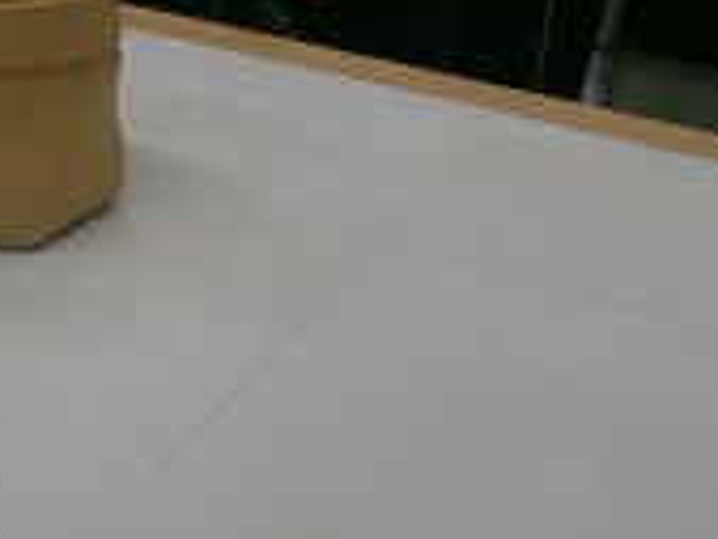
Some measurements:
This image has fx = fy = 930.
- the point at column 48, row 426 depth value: 8.8 inches
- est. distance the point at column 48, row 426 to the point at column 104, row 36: 4.9 inches
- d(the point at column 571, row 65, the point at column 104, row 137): 61.8 inches
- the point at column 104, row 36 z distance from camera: 11.1 inches
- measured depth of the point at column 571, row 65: 69.1 inches
